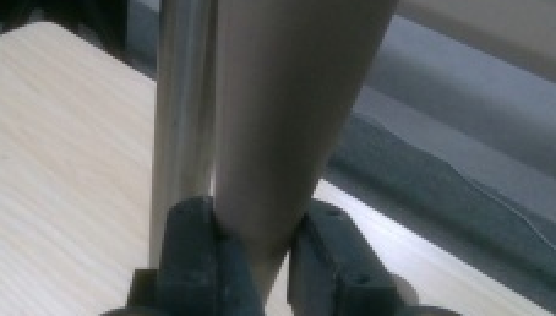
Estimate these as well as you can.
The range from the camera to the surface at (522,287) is 1.61 m.
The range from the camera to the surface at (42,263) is 0.40 m.
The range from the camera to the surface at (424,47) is 2.57 m.
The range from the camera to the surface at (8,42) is 0.61 m.
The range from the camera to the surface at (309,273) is 0.09 m.
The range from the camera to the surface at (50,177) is 0.47 m.
